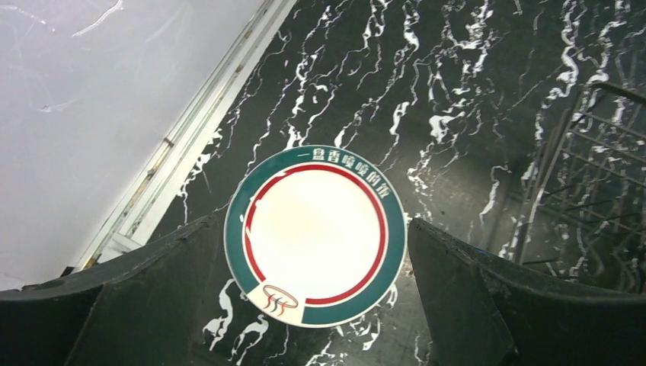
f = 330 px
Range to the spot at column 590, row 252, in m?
Somewhere near 0.378 metres.
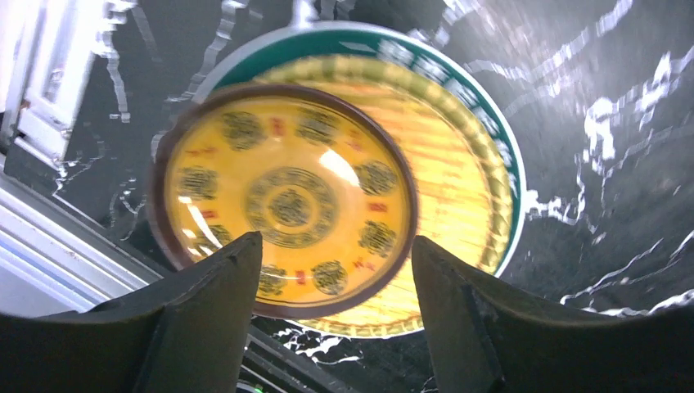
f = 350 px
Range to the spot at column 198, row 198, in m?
Somewhere near 0.205 metres.
